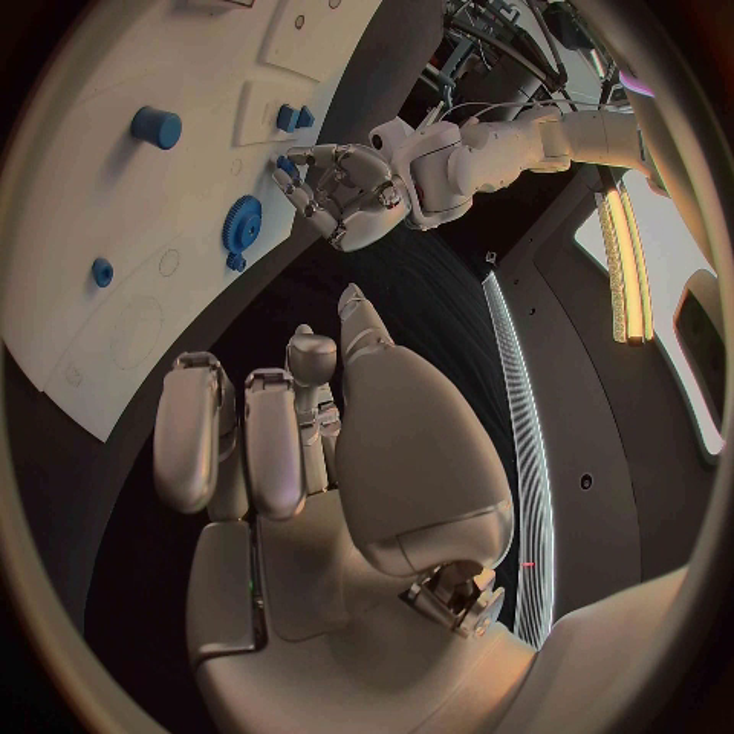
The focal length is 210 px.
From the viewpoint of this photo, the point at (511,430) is 1.57m away.
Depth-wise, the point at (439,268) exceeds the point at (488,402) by 0.45m.
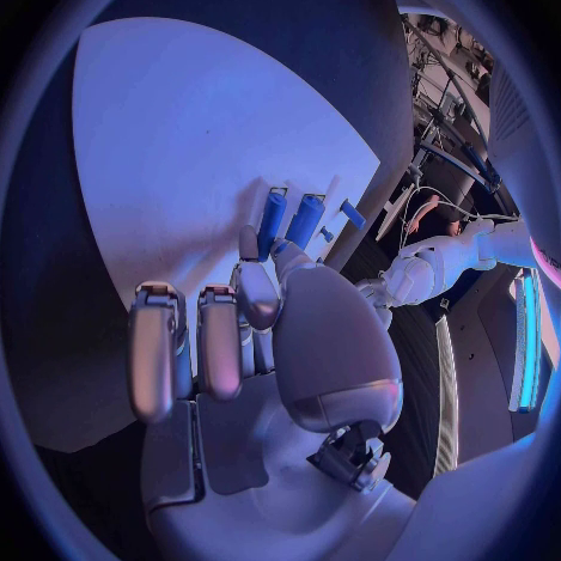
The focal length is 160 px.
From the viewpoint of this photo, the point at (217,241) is 0.12m away.
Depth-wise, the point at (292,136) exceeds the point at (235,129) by 0.03m.
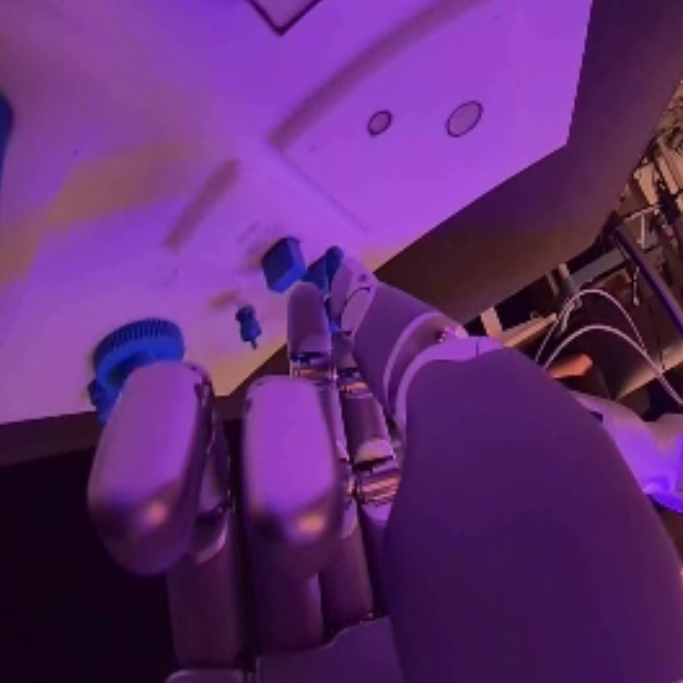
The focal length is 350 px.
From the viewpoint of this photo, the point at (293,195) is 0.18m away.
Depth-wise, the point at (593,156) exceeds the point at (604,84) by 0.09m.
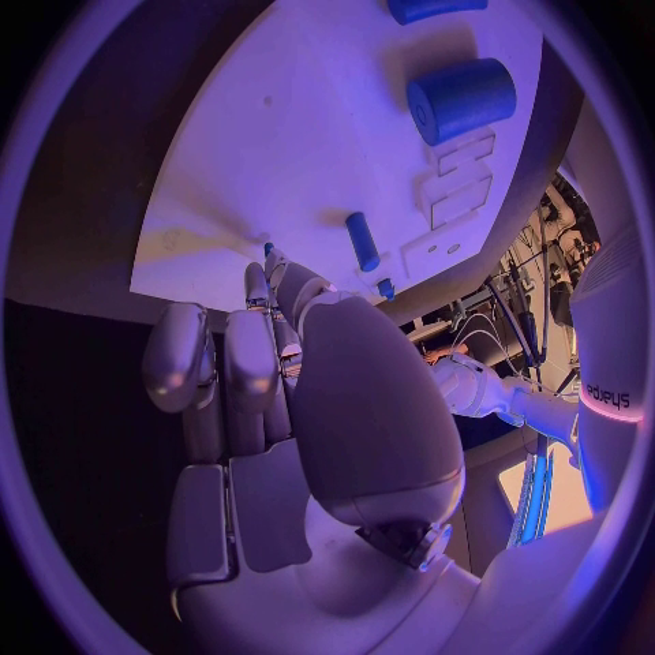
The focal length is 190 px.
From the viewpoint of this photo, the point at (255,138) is 0.07m away.
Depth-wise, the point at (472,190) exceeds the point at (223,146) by 0.04m.
